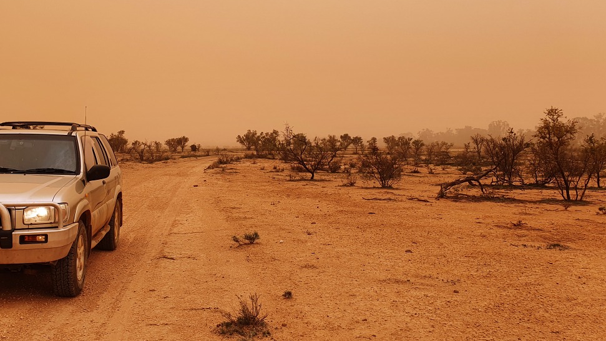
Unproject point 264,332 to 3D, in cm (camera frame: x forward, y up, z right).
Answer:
(429, -165, -39)

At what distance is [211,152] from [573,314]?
74.4 metres

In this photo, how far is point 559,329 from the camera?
4483mm

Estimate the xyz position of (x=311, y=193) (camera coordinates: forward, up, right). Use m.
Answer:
(17.05, -0.92, 0.35)

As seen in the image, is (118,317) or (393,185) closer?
(118,317)

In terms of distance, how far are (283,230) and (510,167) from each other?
16959 millimetres

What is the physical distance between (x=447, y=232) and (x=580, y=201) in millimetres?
8926

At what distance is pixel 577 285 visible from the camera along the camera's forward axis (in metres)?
5.91

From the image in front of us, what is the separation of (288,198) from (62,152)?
10062mm

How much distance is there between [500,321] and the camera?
4.67 metres

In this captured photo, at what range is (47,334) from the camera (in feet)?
13.4

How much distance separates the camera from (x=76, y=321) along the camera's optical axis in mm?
4422

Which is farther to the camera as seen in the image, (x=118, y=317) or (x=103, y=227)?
(x=103, y=227)

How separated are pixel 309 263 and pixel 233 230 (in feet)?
10.1

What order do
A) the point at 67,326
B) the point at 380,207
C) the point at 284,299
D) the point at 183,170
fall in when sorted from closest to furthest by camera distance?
the point at 67,326
the point at 284,299
the point at 380,207
the point at 183,170

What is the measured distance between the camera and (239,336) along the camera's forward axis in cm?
420

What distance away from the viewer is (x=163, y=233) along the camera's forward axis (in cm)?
898

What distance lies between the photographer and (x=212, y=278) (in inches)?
241

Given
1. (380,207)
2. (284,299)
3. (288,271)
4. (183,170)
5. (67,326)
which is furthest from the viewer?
(183,170)

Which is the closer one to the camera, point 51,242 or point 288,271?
point 51,242

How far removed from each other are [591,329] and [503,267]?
2331mm

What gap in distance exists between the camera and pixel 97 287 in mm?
5505

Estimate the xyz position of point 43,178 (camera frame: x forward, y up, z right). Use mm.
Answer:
(5216, -97, -3220)
